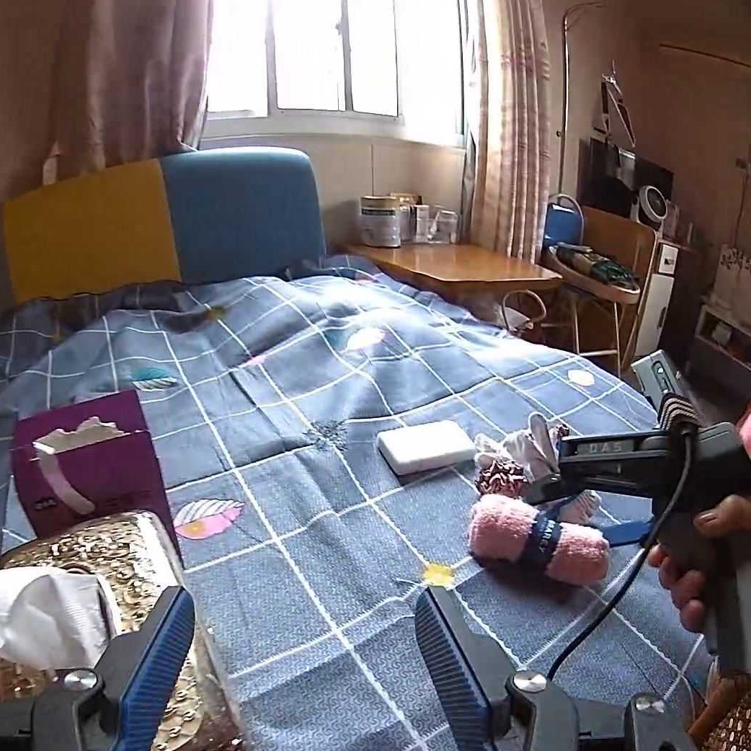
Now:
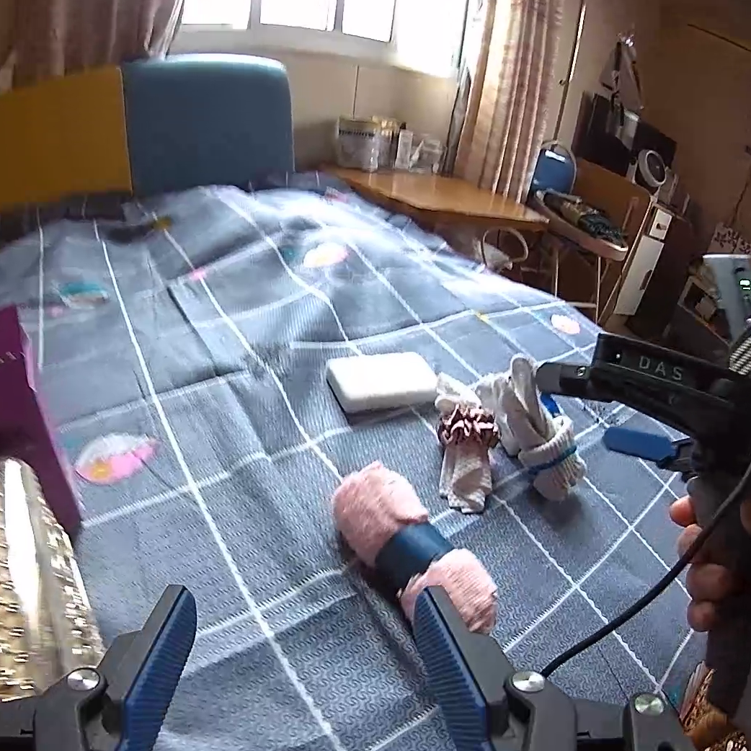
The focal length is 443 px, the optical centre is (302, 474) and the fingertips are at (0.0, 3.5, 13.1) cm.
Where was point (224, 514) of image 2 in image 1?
[304, 559]
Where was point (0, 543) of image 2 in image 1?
[149, 570]
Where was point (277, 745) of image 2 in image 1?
[360, 732]
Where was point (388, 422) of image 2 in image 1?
[433, 480]
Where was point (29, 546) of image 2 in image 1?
[170, 576]
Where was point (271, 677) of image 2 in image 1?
[353, 679]
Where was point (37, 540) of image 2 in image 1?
[175, 572]
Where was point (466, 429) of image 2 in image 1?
[502, 480]
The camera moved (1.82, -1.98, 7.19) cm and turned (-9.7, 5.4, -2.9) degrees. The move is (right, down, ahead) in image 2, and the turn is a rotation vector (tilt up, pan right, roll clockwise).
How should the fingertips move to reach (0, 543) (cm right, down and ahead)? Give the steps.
Same point in image 1: (149, 570)
Lens distortion: too large to triangulate
Estimated depth ≈ 14.9 cm
Right of the camera ≈ -12.4 cm
Down from the camera ≈ 2.8 cm
From the fingertips = (right, down, depth) − fingertips = (-12.4, 2.8, 14.9) − (0.0, 3.5, 13.1) = (-12.4, -0.7, 1.8) cm
Is that point where the fingertips would close? no
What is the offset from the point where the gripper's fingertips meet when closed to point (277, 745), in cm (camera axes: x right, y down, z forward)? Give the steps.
Same point in image 1: (360, 732)
Lens distortion: noticeable, but triangulation still works here
With the camera's turn undone = (360, 732) rotated by (9.7, -5.4, 2.9) degrees = (305, 640)
Parallax in y = 640 − 745 = -105 px
Pixels from centre = 640 − 474 = 166 px
Depth = (focal length × move down − pixels from centre × move ahead) / parallax = (443 × (-1.98) − 166 × 7.19) / (-105) = (-877.14 − 1193.54) / (-105) = -2070.68 / (-105) = 19.7 cm
Right of the camera ≈ -1.3 cm
Down from the camera ≈ 14.0 cm
From the fingertips = (right, down, depth) − fingertips = (-1.3, 14.0, 19.7) − (0.0, 3.5, 13.1) = (-1.3, 10.5, 6.6) cm
Is that point where the fingertips would close? no
